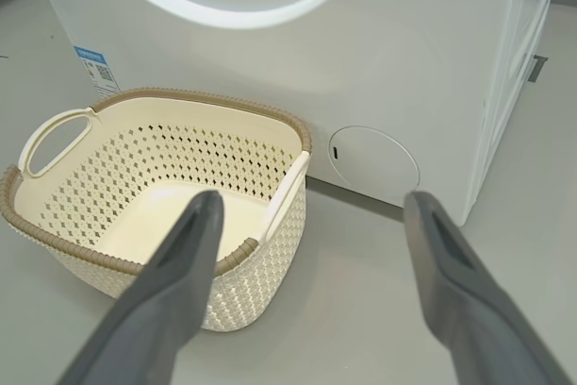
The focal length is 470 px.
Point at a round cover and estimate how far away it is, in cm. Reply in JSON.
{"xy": [371, 163], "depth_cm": 53.1}
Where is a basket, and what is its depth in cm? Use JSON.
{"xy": [257, 276], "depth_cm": 42.4}
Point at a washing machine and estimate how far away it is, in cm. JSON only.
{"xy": [352, 41], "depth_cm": 43.0}
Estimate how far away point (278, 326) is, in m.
0.498
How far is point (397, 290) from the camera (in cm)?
51.6
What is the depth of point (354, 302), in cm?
51.0
